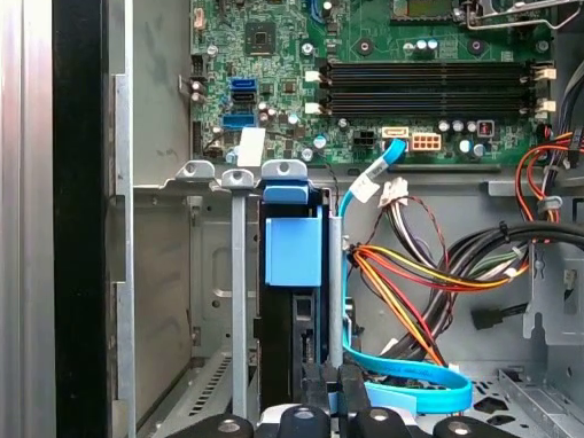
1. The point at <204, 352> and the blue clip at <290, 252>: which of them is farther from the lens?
the point at <204, 352>
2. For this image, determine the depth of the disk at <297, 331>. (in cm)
17.9 centimetres
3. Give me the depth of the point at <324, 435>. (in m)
0.102 metres
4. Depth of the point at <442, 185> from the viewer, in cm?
31.9 centimetres
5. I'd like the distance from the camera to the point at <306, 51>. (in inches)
12.1 inches
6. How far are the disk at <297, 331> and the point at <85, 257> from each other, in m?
0.083 metres
